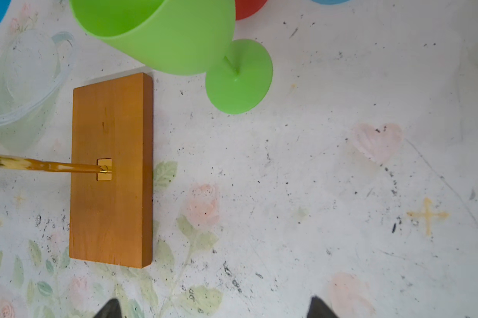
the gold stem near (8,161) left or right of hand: left
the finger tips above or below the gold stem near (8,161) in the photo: below
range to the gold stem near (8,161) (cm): 20.1
